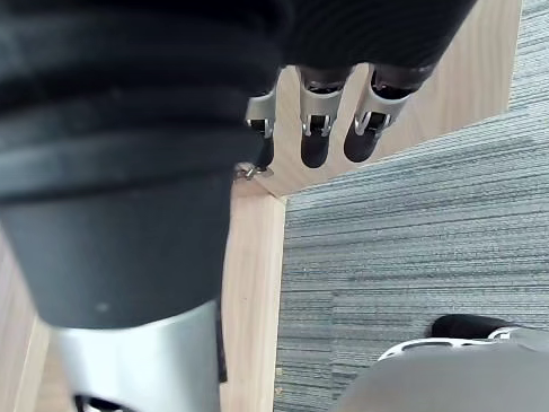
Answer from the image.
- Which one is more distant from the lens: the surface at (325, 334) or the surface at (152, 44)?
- The surface at (325, 334).
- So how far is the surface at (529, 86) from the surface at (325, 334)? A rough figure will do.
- 0.60 metres.
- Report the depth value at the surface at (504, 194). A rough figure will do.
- 0.61 metres.
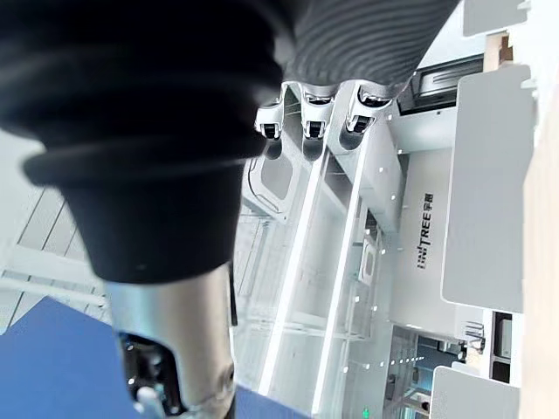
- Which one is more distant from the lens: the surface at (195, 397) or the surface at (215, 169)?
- The surface at (195, 397).
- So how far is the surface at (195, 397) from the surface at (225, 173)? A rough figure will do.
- 0.07 metres.
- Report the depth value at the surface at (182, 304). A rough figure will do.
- 0.08 metres.
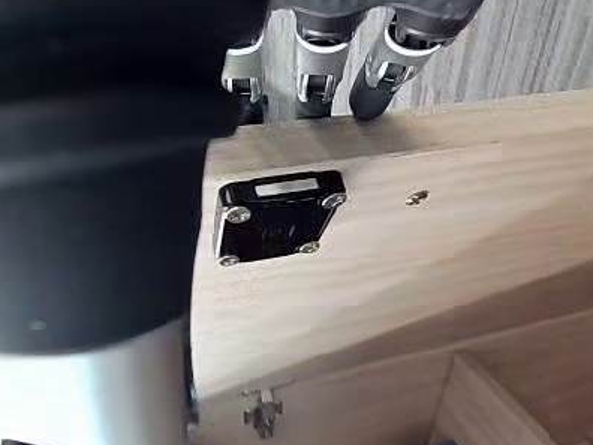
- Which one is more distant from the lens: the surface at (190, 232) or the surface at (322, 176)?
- The surface at (322, 176).
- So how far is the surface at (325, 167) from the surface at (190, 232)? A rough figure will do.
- 0.10 metres.
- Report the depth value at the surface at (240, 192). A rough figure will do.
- 0.16 metres.
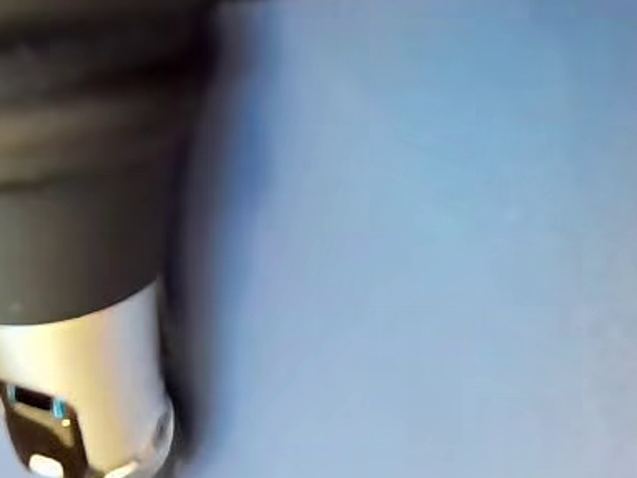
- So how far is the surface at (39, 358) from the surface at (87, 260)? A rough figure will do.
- 0.02 metres.
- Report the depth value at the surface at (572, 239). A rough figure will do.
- 0.06 metres.
